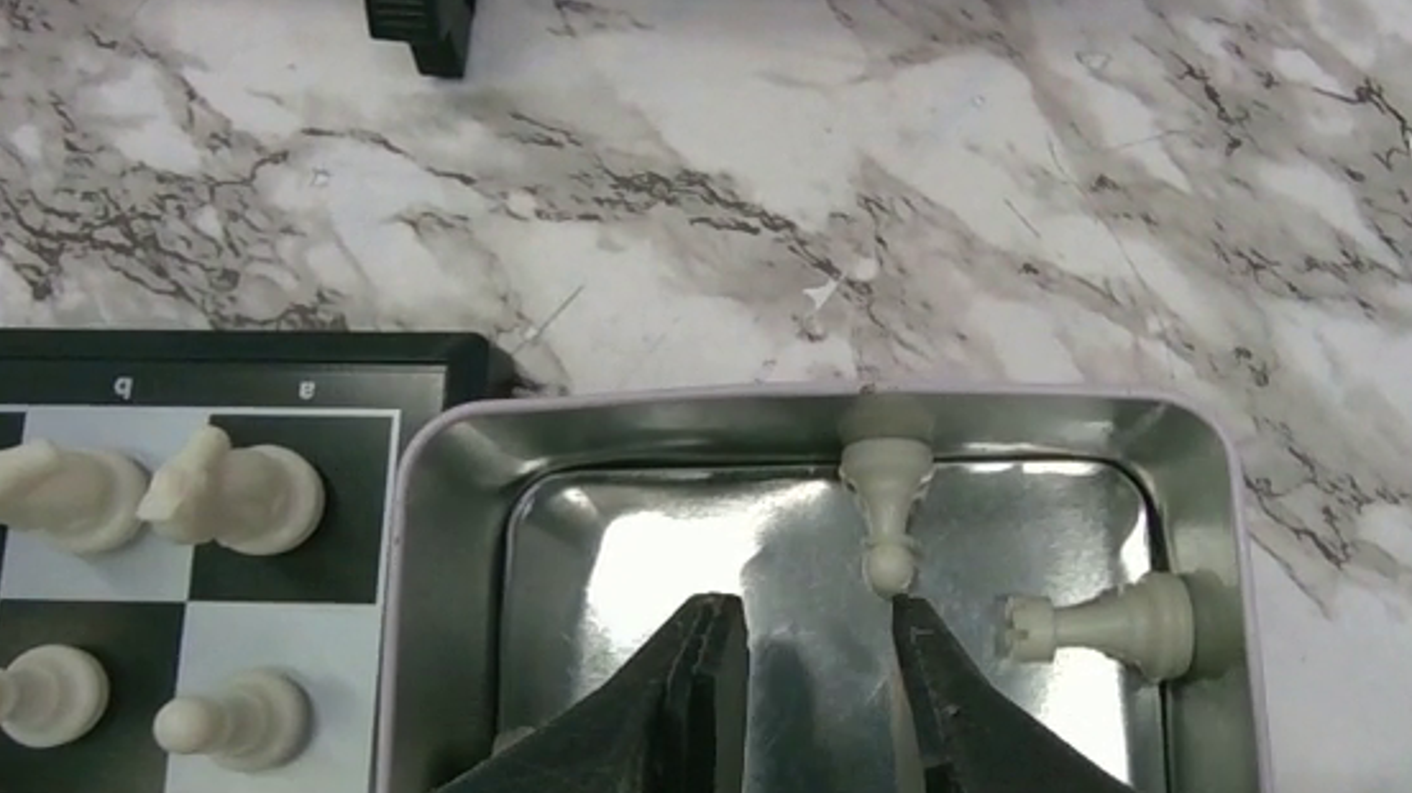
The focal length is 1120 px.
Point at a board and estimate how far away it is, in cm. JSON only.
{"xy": [188, 612], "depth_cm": 18.0}
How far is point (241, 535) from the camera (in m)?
0.173
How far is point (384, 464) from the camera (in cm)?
18.5
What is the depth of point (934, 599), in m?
0.194
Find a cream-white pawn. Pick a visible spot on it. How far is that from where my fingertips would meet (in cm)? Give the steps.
Where the fingertips would meet: pixel (813, 619), depth ≈ 14.9 cm
Cream-white pawn: pixel (37, 699), depth ≈ 17.1 cm
Ahead = object depth - fingertip depth = 17.1 - 14.9 = 2.2 cm
Right of the fingertips ≈ -12.2 cm
Down from the fingertips ≈ 1.6 cm
Distance = √(ahead² + right² + down²) = √(2.2² + (-12.2)² + 1.6²) = 12.5 cm
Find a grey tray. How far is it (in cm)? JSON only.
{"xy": [587, 507], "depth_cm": 19.7}
